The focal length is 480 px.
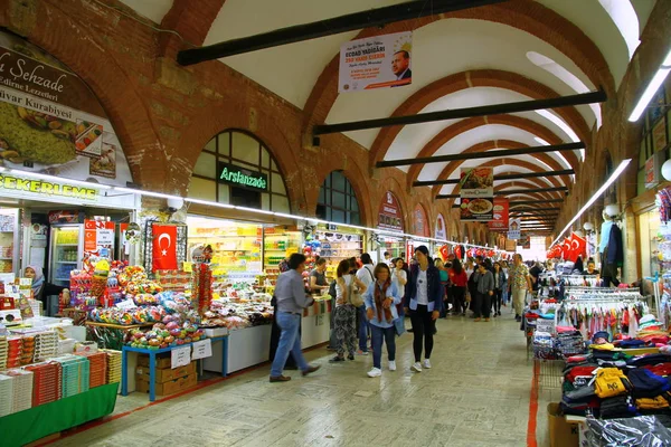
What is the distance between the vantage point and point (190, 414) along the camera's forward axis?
4727mm

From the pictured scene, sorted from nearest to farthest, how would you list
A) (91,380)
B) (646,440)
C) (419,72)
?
(646,440) → (91,380) → (419,72)

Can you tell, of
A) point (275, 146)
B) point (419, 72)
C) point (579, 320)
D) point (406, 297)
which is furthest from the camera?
point (419, 72)

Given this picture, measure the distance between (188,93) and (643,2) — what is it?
21.8 ft

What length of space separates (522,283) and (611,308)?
537cm

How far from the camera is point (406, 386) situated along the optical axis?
18.5 feet

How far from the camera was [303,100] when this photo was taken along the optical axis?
11070mm

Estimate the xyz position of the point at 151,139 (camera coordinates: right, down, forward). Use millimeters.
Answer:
(-2683, -1231, 6957)

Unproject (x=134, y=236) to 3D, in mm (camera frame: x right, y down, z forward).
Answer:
(-2810, 180, 6680)

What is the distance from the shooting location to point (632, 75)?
23.9 ft

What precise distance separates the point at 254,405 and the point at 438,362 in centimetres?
297

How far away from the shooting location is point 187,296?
6.66 metres

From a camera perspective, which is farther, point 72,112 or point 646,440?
point 72,112

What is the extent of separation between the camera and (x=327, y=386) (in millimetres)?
5688

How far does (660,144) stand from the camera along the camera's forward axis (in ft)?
21.9

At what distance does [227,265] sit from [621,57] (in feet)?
28.6

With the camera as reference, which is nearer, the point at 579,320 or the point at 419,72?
the point at 579,320

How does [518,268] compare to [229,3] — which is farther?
[518,268]

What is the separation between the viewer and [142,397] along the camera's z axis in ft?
17.4

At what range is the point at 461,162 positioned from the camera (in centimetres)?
2366

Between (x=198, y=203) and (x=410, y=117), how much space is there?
532cm

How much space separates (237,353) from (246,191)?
13.2 ft

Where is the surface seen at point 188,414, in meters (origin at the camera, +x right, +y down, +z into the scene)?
(-1.46, 1.89, 4.73)
